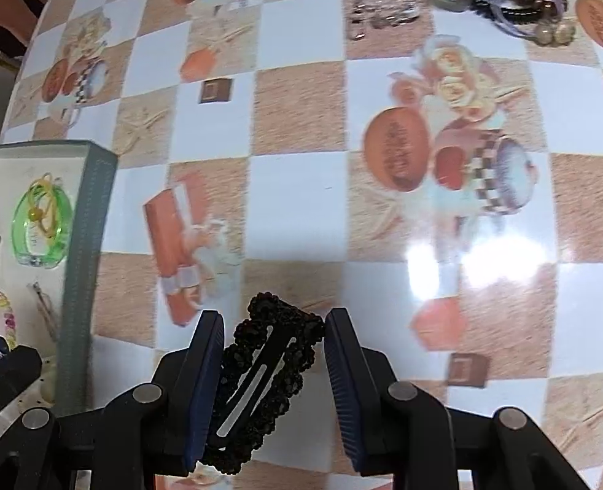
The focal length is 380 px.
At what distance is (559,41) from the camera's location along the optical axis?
0.616ft

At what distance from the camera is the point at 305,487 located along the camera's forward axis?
0.688ft

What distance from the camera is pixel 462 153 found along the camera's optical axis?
208 mm

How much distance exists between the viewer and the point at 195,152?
0.255m

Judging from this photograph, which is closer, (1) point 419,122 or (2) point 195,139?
(1) point 419,122

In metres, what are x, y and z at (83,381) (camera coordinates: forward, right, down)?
(0.258, -0.176, 0.115)

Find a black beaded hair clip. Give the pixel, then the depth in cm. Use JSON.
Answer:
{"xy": [264, 385], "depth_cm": 12.1}

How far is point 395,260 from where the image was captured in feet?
0.699

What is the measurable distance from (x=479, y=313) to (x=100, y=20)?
434 mm

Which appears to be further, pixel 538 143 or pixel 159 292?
pixel 159 292

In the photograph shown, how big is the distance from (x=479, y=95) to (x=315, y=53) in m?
0.115

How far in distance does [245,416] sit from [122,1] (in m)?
0.401

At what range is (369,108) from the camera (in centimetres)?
22.6

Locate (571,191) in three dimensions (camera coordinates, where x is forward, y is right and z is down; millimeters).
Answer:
(187, 166, -30)

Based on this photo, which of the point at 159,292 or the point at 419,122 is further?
the point at 159,292

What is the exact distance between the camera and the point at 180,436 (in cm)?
6.6

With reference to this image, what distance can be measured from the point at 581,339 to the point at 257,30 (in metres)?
0.309

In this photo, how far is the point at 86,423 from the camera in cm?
6.5
